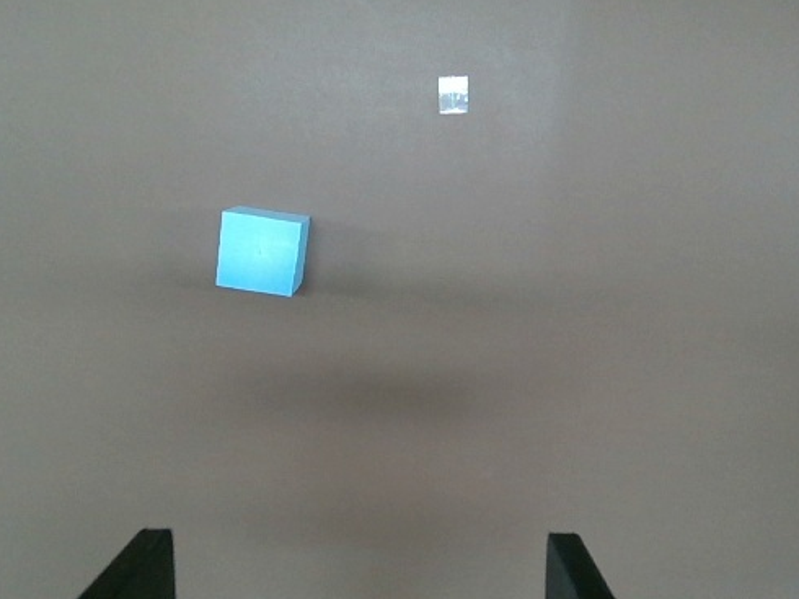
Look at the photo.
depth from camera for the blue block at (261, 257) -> Approximately 50 centimetres.
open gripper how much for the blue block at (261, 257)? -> I'd estimate 6 centimetres.
